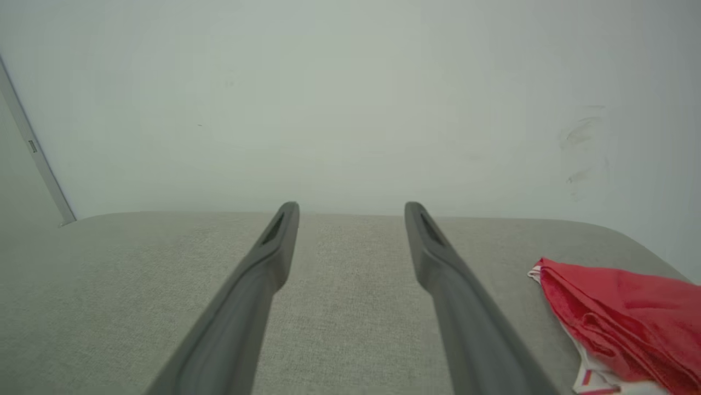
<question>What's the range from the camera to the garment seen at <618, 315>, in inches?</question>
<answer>8.1</answer>
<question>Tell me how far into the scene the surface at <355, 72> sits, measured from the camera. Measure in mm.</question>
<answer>555</answer>
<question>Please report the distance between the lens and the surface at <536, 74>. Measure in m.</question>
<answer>0.494</answer>
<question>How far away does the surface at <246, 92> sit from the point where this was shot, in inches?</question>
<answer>24.1</answer>
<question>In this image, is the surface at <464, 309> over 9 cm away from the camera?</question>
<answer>No.</answer>
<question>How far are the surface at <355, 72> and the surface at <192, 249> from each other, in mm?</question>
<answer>447</answer>
